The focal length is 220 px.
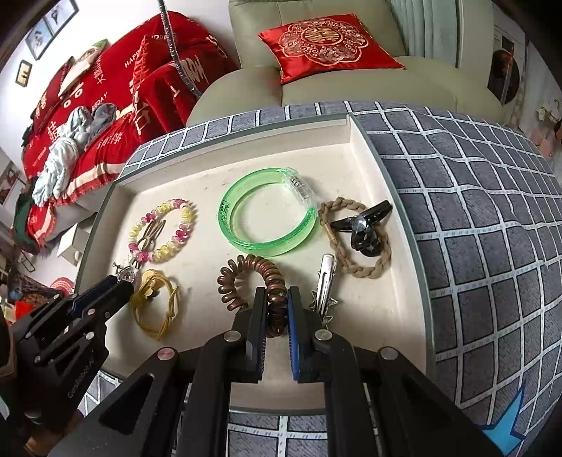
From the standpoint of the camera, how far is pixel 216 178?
20.7 centimetres

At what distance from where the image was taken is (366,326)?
0.116 meters

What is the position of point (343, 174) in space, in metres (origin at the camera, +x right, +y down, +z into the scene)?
(0.059, -0.056, 0.173)

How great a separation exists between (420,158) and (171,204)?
0.252 m

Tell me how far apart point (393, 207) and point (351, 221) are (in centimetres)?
2.9

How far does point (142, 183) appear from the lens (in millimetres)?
226

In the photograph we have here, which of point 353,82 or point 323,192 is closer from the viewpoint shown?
point 323,192

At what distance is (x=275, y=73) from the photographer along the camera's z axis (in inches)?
24.47

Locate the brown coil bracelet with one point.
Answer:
(245,277)

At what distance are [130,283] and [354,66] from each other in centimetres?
73.6

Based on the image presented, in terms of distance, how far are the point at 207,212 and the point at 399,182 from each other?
0.172 m

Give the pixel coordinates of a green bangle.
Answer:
[266,218]

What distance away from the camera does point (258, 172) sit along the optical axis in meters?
0.178

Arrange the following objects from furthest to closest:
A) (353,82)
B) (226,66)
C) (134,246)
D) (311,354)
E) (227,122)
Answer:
1. (226,66)
2. (353,82)
3. (227,122)
4. (134,246)
5. (311,354)

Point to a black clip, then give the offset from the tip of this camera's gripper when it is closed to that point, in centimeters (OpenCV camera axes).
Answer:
(358,235), offset (5.0, -3.9, -0.2)

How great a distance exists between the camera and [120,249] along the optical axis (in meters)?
0.199

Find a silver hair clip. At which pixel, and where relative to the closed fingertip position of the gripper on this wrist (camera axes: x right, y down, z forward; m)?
[324, 281], offset (0.029, -0.012, -0.001)

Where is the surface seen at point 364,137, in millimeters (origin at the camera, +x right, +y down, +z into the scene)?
(71, -81, 147)

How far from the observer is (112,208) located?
0.216 m

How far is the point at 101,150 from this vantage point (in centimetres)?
70.6

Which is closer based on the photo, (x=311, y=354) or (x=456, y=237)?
(x=311, y=354)
